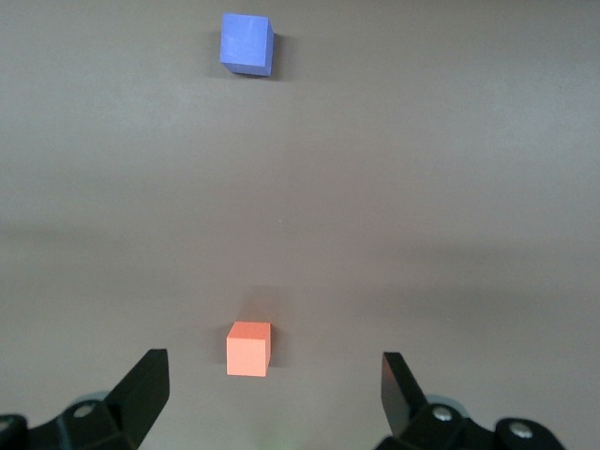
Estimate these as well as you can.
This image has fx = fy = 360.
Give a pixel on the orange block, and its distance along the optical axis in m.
(248, 350), 0.552 m
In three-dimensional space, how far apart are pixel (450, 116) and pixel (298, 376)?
0.483 m
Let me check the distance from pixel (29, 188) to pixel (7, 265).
0.139 m
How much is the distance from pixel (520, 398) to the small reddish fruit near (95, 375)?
no small reddish fruit visible
